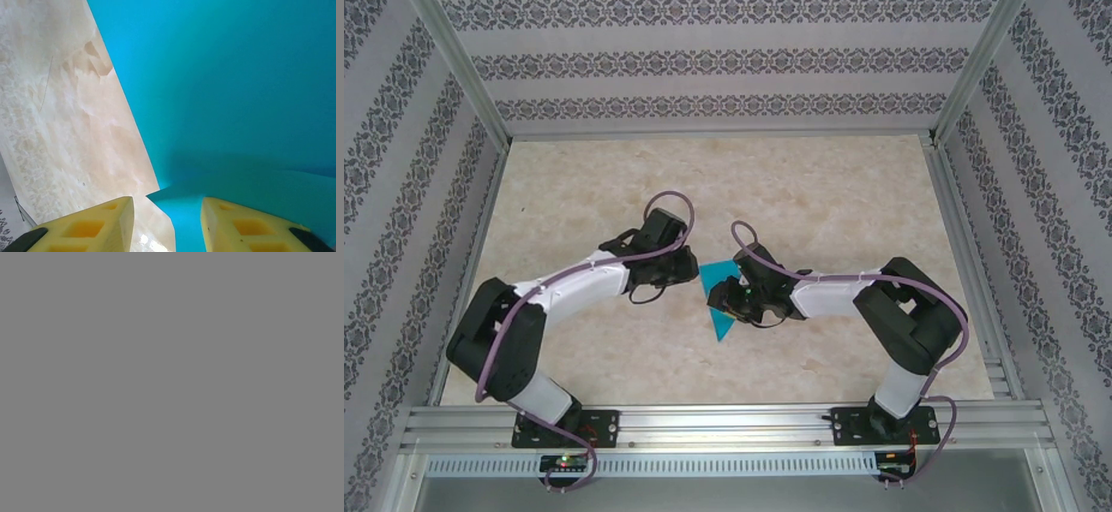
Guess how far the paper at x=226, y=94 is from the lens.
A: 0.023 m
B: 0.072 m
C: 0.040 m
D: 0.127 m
B: 0.072 m

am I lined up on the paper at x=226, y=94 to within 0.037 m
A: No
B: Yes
A: No

